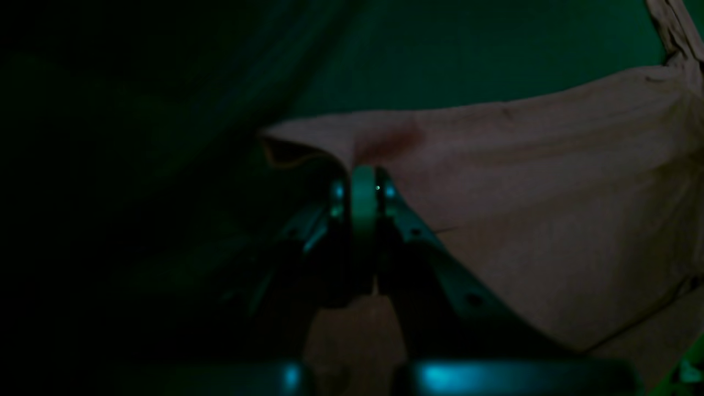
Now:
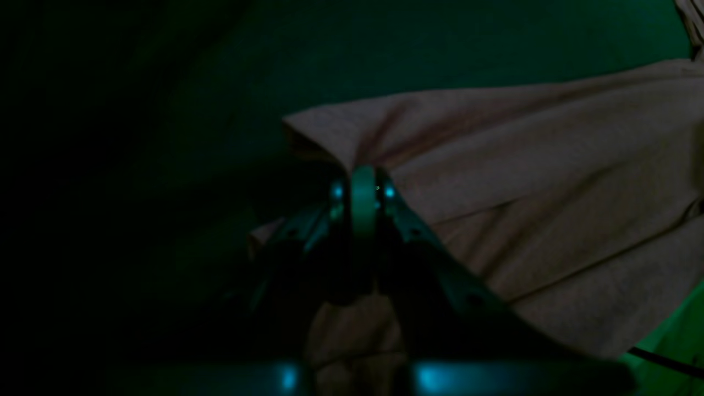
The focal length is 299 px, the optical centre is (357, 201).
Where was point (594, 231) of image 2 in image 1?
[596, 311]
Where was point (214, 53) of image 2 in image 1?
[258, 146]
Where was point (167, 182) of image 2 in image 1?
[205, 271]
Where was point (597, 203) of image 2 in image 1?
[599, 284]
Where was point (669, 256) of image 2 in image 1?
[662, 333]
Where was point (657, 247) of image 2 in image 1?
[651, 324]
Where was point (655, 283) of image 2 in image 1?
[649, 360]
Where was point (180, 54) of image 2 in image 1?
[226, 147]
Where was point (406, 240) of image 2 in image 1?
on the gripper
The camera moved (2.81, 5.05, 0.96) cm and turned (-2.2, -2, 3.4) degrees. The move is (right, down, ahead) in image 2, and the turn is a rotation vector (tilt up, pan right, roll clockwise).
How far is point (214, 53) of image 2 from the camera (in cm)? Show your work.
In image 1: (258, 146)
Lens distortion: small
Corrected for the turn = (258, 146) rotated by (2.2, 2, -3.4) degrees = (265, 140)
Shift in y = 140 - 53 = 87 px
Pixels from centre = 140 - 201 = -61 px
Depth = (focal length · move down - pixels from centre · move ahead) / shift = (299 · 5.05 - (-61) · 0.96) / 87 = (1509.95 - (-58.56)) / 87 = 1568.51 / 87 = 18.0 cm
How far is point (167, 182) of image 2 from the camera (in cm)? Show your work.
In image 1: (205, 271)
Lens distortion: small
Corrected for the turn = (205, 271) rotated by (2.2, 2, -3.4) degrees = (223, 266)
Shift in y = 266 - 182 = 84 px
Pixels from centre = 266 - 201 = 65 px
Depth = (focal length · move down - pixels from centre · move ahead) / shift = (299 · 5.05 - 65 · 0.96) / 84 = (1509.95 - 62.4) / 84 = 1447.55 / 84 = 17.2 cm
